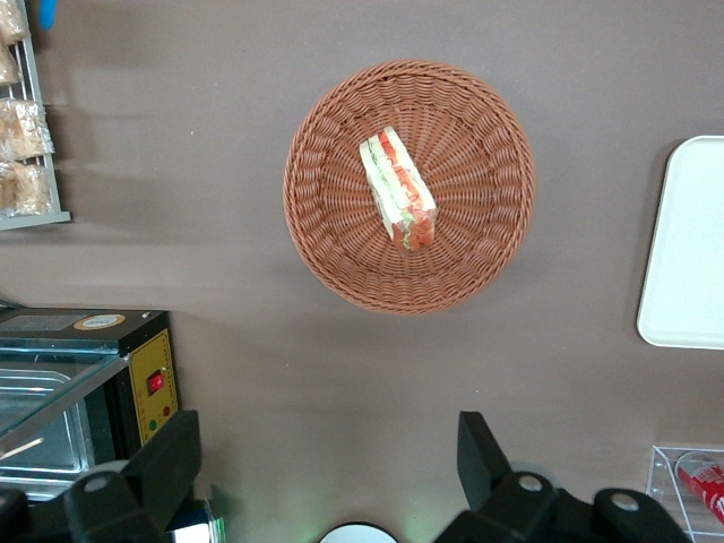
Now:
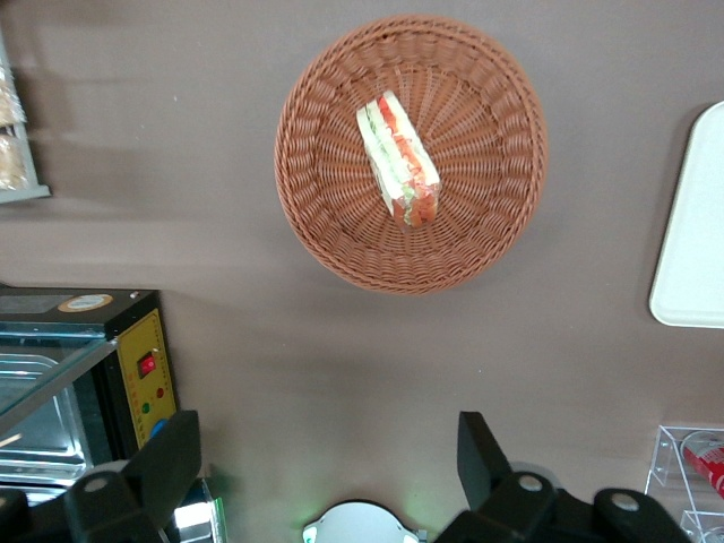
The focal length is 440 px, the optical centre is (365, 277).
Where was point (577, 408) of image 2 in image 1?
[572, 429]
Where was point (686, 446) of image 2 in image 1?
[680, 466]
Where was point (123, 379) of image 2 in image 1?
[133, 395]
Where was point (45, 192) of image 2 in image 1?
[67, 218]
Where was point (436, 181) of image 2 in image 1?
[432, 207]
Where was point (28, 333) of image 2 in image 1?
[45, 349]
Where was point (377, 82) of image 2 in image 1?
[378, 118]
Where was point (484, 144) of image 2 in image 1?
[477, 175]
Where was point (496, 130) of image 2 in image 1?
[487, 162]
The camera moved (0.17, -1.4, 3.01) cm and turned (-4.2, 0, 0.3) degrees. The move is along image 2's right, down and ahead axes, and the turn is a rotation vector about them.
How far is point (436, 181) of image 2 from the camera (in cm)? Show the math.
In image 1: (432, 207)
Lens distortion: small
Corrected for the turn = (432, 207) rotated by (4.2, 0, -0.3) degrees = (433, 173)
Parallax in y = 173 - 181 = -8 px, too small to triangulate
Depth: about 40.9 cm
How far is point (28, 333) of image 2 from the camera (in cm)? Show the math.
In image 1: (45, 349)
Lens distortion: small
Corrected for the turn = (45, 349) rotated by (4.2, 0, -0.3) degrees = (48, 318)
Parallax in x = 48 - 28 = 20 px
Pixels from centre = 48 - 365 = -317 px
Depth = (focal length * move right - pixels from centre * move ahead) / parallax = (440 * 0.17 - (-317) * 3.01) / 20 = (74.8 - (-954.17)) / 20 = 1028.97 / 20 = 51.4 cm
